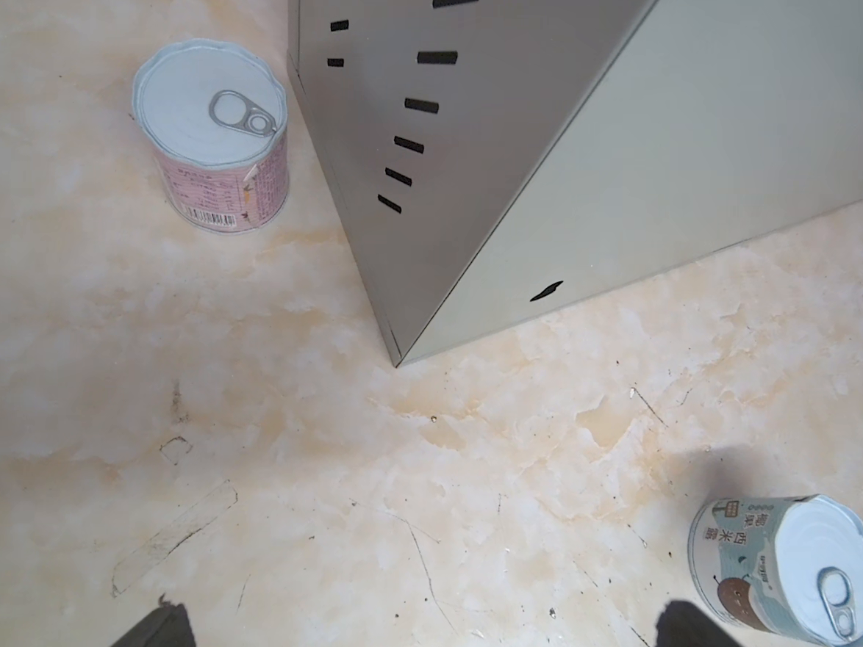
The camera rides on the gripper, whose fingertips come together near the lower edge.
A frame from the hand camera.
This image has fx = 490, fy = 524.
The distance from the fingertips to the pink can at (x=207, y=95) is 26.1 centimeters.
